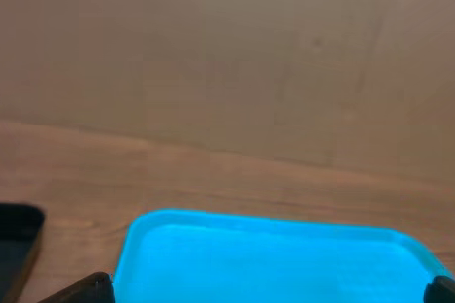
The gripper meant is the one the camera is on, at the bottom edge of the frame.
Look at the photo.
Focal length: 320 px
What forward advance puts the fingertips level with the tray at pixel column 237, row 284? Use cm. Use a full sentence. Ignoring sideways offset, the tray at pixel column 237, row 284 is ahead of the fingertips along the approach axis by 18.9 cm.
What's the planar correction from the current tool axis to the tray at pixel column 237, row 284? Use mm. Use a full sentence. The alignment correction needed for the tray at pixel column 237, row 284 in the gripper's own frame is 36 mm left and 184 mm down.
